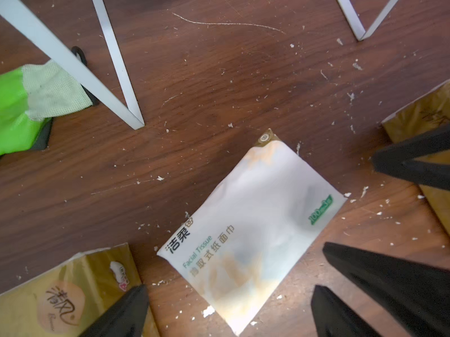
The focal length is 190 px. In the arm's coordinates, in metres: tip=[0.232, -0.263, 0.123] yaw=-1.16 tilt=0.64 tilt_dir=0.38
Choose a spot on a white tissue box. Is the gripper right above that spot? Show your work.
White tissue box: at (249, 230)
Going straight down, the gripper lands at: (224, 265)
Gap right in the picture ≈ 0.020 m
Gap up in the picture ≈ 0.023 m
Picture right, in the arm's axes = (cos(yaw), sin(yaw)) = (cos(-1.16), sin(-1.16)) = (0.399, -0.917)
Picture up, in the arm's axes = (-sin(yaw), cos(yaw)) = (0.917, 0.399)
Move = gap right × picture right + gap up × picture up = 0.020 × (0.399, -0.917) + 0.023 × (0.917, 0.399) = (0.029, -0.009) m
Target = tip + move = (0.232, -0.263) + (0.029, -0.009) = (0.261, -0.272) m
Distance to move = √(0.029² + (-0.009)²) = 0.030 m
Lined up (within 0.02 m)? 0.030 ≥ 0.02, so no
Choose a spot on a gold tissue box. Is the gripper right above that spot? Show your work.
Gold tissue box: at (51, 294)
Going straight down, the gripper lands at: (224, 265)
Gap right in the picture ≈ -0.111 m
Gap up in the picture ≈ -0.012 m
Picture right, in the arm's axes = (cos(yaw), sin(yaw)) = (cos(-1.16), sin(-1.16)) = (0.399, -0.917)
Picture up, in the arm's axes = (-sin(yaw), cos(yaw)) = (0.917, 0.399)
Move = gap right × picture right + gap up × picture up = -0.111 × (0.399, -0.917) + (-0.012) × (0.917, 0.399) = (-0.055, 0.097) m
Target = tip + move = (0.232, -0.263) + (-0.055, 0.097) = (0.177, -0.166) m
Distance to move = √((-0.055)² + 0.097²) = 0.112 m
Lined up (within 0.02 m)? 0.112 ≥ 0.02, so no
